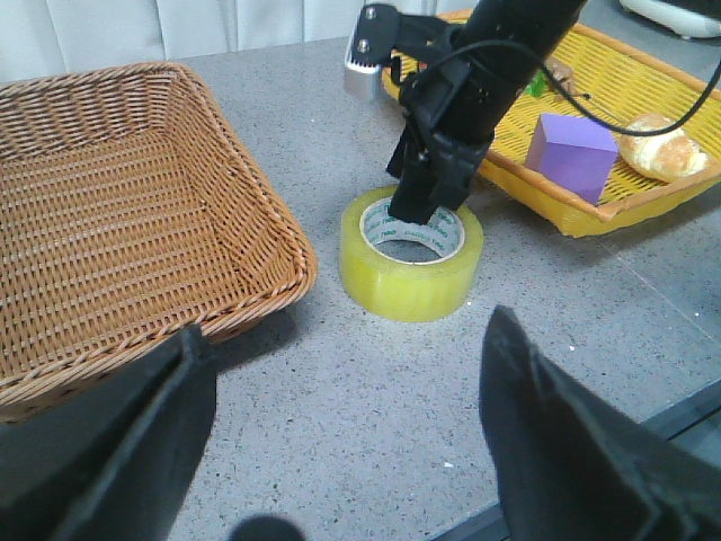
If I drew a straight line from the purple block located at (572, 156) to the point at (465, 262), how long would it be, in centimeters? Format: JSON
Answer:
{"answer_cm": 15.4}
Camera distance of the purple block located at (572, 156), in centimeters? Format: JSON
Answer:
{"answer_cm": 47.5}
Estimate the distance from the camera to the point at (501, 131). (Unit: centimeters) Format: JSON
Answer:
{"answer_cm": 62.2}
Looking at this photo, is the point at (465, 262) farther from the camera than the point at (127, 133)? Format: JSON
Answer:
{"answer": false}
